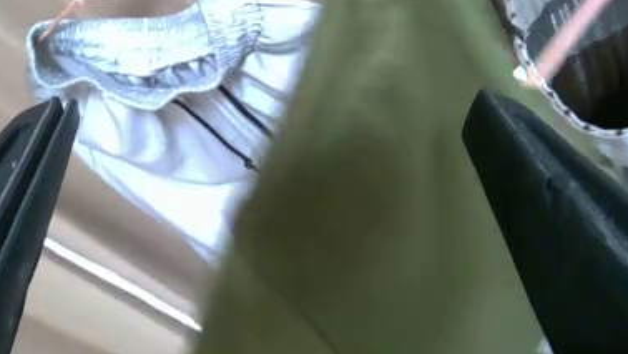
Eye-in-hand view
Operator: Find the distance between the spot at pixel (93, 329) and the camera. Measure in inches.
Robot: 33in.
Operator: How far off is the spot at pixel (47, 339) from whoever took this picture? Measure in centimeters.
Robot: 81cm.
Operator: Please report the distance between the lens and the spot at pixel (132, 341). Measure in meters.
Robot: 0.90m.
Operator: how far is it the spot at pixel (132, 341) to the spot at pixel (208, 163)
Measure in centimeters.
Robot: 44cm.
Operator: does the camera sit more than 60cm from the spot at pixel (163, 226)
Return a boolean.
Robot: True
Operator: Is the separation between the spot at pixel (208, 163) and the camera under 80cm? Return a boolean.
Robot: True
